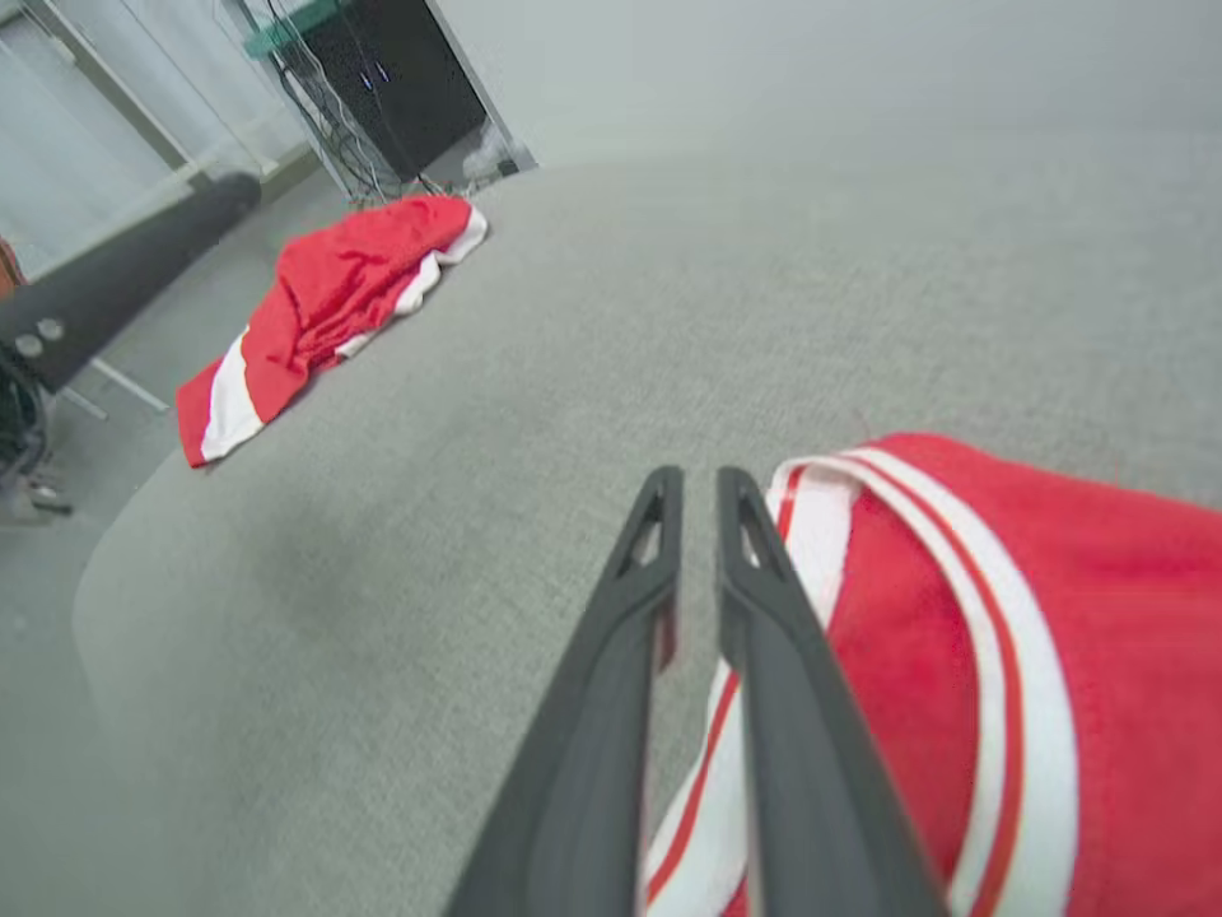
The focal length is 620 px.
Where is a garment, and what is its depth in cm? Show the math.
Pixel: (359, 269)
Edge pixels: (178, 411), (453, 197)
Apparent size = √((453 − 178)² + (411 − 197)²) = 348 px
Actual size ≈ 24.1 cm
Distance = focal length × actual size / apparent size = 620 × 24.1 / 348 = 42.9 cm
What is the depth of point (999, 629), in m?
0.121
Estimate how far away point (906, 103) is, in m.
0.606
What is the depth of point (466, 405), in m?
0.307
